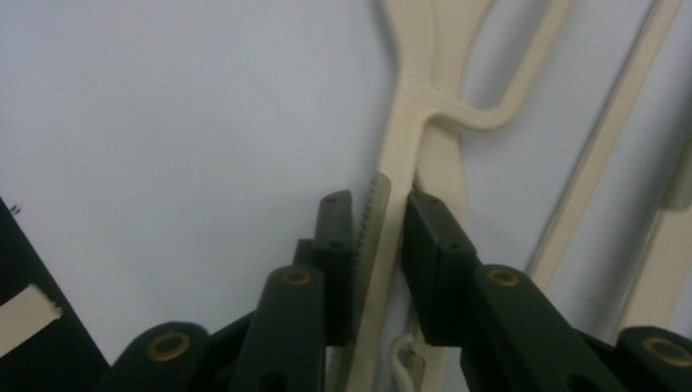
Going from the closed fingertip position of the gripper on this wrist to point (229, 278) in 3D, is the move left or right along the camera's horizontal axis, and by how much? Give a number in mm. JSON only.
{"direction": "left", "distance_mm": 45}

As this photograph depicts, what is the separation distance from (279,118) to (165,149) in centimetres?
3.9

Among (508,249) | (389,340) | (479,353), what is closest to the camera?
(479,353)

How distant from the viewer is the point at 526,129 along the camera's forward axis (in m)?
0.11

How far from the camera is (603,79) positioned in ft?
0.36

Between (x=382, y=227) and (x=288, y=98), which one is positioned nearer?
(x=382, y=227)

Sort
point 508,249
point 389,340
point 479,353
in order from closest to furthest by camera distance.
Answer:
point 479,353, point 389,340, point 508,249

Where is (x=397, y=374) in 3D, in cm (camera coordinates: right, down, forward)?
(1.2, 4.3, 8.4)

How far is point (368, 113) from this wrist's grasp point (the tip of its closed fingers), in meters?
0.03

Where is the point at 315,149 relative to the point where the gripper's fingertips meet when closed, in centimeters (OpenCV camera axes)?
(-1.8, -2.1, 0.1)

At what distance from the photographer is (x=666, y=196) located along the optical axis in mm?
107

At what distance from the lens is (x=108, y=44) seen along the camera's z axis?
4.72 inches

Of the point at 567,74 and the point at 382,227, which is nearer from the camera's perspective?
the point at 382,227

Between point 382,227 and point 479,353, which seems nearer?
point 479,353

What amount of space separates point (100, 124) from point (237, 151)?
4.8cm

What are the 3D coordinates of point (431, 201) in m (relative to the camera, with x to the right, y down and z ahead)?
(0.021, 0.001, 0.087)

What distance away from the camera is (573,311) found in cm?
10.6

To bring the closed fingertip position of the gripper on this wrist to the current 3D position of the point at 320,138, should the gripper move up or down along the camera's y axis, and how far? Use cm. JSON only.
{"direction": "up", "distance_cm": 2.5}

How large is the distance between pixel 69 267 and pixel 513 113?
150 millimetres

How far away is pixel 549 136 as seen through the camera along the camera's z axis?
0.363 ft

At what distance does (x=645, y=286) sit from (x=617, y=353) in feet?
0.20

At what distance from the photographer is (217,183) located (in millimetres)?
114

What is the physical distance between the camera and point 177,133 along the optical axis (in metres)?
0.12

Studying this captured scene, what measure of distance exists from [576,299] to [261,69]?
122mm

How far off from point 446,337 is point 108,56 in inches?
5.32

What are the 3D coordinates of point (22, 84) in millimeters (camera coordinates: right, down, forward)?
(-110, -38, 120)

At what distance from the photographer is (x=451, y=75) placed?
9.8cm
